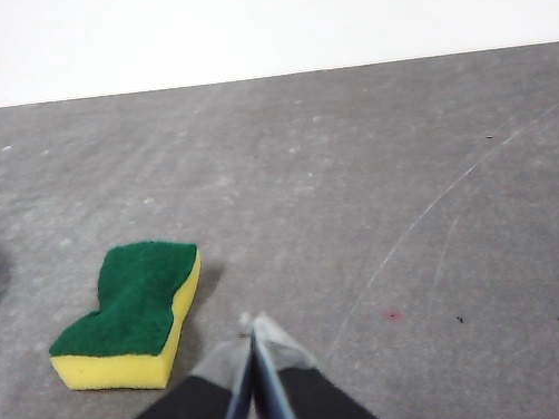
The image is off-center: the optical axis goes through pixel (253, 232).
- What are the coordinates, in inches, of the sponge in a camera-centered frame with axes x right, y down, z forward?
= [-2.8, 2.4, 10.7]
